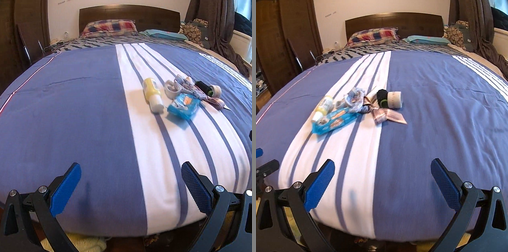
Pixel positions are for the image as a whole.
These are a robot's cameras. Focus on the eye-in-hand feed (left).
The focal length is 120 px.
Side to side, the width of the yellow bottle at (151, 93) is about 30 mm.
